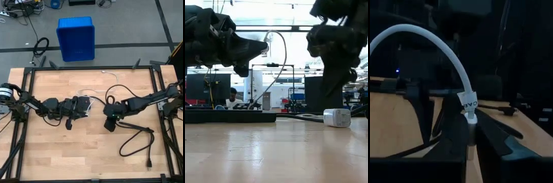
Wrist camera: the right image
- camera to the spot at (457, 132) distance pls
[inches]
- roughly 3.0 in
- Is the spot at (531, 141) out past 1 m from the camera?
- no
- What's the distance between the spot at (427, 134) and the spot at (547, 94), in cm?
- roughly 66.4 cm
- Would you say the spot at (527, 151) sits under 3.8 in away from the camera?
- yes
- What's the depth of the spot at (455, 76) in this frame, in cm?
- roughly 22.9 cm
